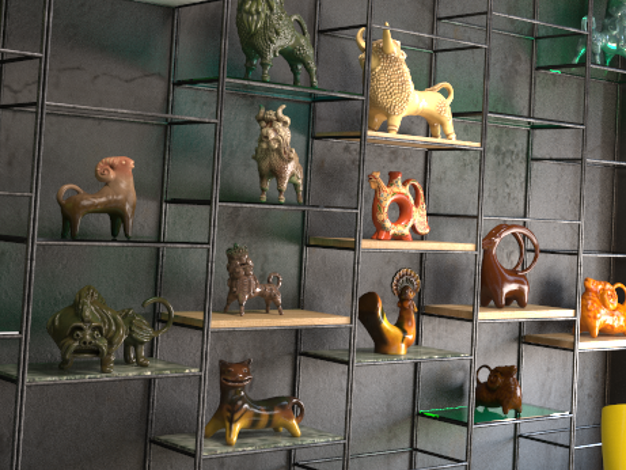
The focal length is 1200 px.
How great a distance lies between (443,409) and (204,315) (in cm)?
120

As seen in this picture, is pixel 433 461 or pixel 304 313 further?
pixel 433 461

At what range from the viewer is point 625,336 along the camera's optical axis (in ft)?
14.7

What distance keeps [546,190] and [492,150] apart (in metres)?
0.32

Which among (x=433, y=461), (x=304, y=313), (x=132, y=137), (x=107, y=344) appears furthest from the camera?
(x=433, y=461)

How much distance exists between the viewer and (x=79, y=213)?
3.15 metres

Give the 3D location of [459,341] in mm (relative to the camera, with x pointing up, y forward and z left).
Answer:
(-372, 4207, -513)

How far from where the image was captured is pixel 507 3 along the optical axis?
427 cm

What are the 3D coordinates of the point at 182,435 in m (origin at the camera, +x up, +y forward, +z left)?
(-0.56, 3.53, 0.36)

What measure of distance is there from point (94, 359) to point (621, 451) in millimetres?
1453

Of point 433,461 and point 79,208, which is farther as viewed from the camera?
point 433,461

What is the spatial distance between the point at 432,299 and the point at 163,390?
104cm

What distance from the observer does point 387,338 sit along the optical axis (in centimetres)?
376

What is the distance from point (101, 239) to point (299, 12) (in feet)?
3.49

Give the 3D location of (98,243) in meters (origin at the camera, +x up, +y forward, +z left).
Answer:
(-0.02, 3.08, 0.53)

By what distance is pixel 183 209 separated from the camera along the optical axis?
353 cm

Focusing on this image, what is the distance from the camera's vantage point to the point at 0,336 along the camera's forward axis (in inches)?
116

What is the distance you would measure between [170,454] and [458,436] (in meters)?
1.13

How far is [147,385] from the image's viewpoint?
11.5 feet

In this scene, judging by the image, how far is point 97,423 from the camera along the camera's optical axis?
3412 mm

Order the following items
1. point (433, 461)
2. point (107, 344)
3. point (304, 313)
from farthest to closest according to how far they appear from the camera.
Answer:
point (433, 461) → point (304, 313) → point (107, 344)

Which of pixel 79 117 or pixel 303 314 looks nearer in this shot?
pixel 79 117

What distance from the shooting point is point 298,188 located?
355 cm
